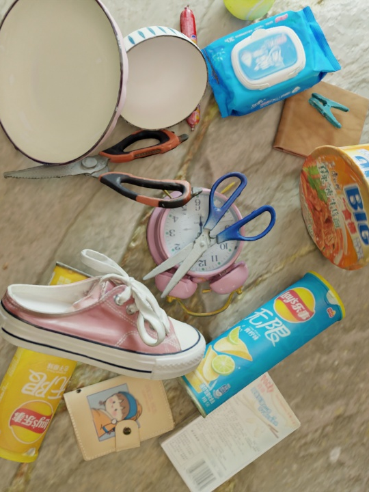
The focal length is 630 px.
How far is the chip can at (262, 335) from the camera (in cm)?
75.0
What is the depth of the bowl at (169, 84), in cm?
72.2
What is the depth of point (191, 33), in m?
0.756
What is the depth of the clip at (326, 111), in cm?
78.5
